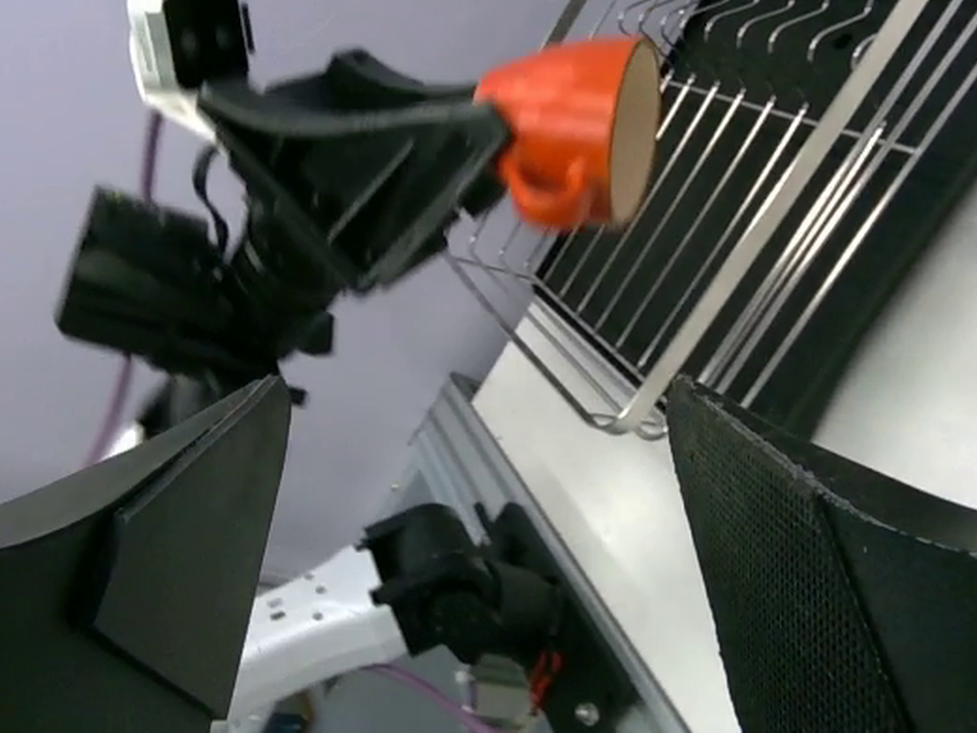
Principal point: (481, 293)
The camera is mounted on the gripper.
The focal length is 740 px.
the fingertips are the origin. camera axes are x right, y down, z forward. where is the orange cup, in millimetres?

30, -68, 80

